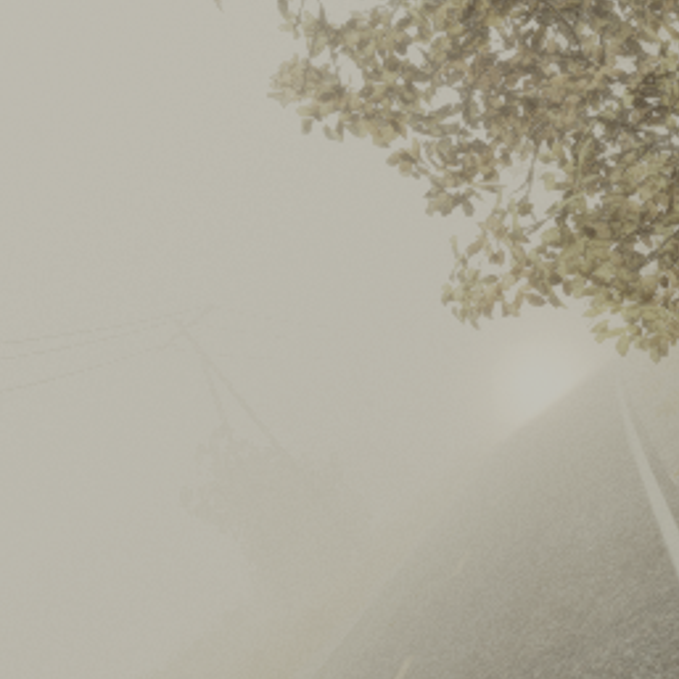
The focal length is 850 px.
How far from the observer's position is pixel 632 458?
12.9 meters

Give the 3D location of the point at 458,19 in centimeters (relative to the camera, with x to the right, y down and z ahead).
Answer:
(49, -128, 332)

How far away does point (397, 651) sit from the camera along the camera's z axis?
11.6 meters

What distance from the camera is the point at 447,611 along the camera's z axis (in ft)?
38.1

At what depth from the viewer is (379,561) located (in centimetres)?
2828

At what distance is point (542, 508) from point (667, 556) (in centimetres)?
679

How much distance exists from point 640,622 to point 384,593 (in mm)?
13643

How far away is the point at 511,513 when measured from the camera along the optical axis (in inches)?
627

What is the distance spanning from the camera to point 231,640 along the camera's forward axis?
33.8m

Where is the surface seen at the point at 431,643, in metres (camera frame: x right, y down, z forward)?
(1.21, 3.72, 10.49)

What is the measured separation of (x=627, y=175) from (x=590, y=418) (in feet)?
63.7

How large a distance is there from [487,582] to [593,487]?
2465 mm

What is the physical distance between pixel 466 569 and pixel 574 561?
4.60 meters
